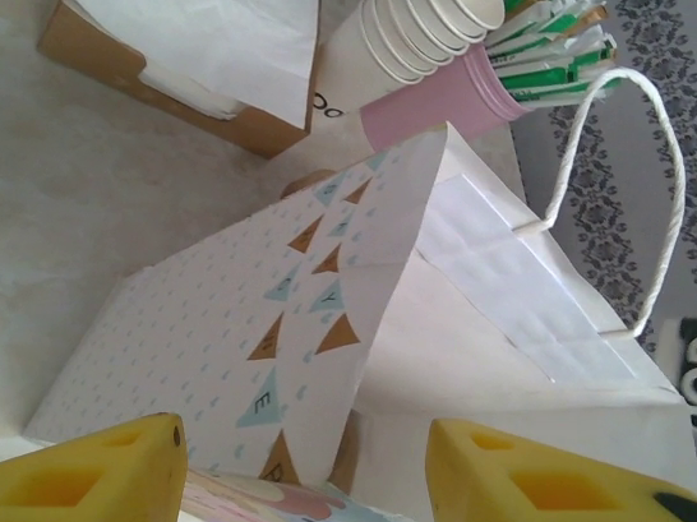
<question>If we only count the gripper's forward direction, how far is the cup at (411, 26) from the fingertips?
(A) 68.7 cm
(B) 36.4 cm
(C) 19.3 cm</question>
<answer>(B)</answer>
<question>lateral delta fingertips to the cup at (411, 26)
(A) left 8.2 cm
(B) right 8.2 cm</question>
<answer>(B)</answer>
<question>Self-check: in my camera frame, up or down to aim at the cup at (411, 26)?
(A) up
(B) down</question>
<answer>(A)</answer>
